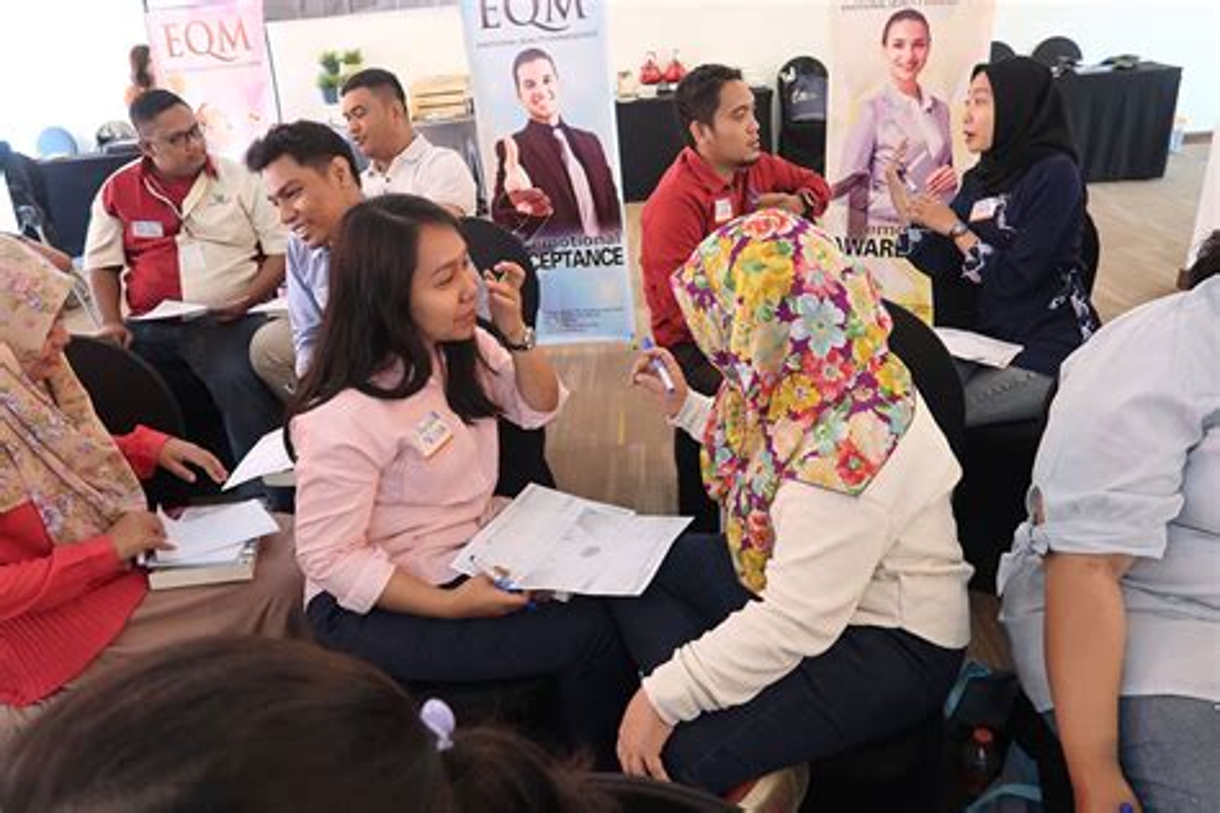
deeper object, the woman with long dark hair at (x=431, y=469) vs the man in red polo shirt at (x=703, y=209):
the man in red polo shirt
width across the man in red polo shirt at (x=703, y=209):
0.4 m
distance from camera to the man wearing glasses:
3.3 m
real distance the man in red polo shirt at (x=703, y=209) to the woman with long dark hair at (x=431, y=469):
1.4 m
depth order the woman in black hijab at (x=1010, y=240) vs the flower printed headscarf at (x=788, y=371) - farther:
the woman in black hijab
